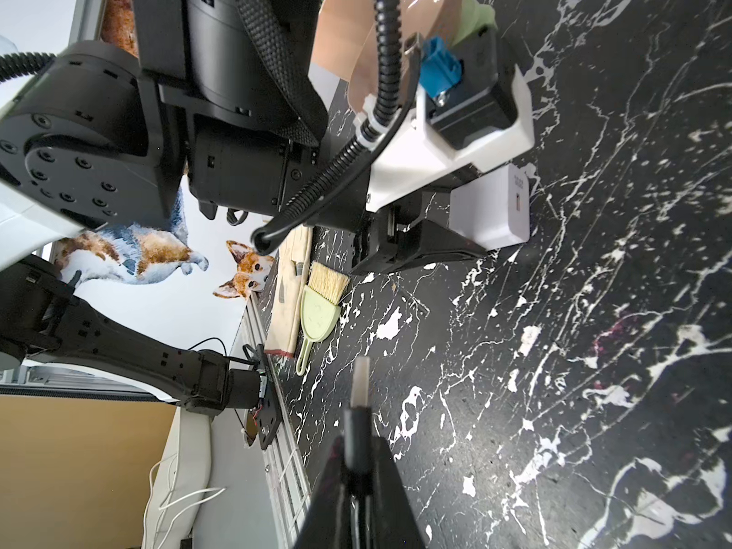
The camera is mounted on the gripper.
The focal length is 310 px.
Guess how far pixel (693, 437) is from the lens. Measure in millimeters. 137 millimeters
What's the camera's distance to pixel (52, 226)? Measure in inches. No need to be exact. 7 inches
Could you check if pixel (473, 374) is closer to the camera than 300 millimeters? yes
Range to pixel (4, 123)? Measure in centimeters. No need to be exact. 13 centimeters
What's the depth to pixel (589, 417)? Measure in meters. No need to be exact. 0.17 meters
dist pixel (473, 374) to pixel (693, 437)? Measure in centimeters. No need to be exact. 11 centimeters
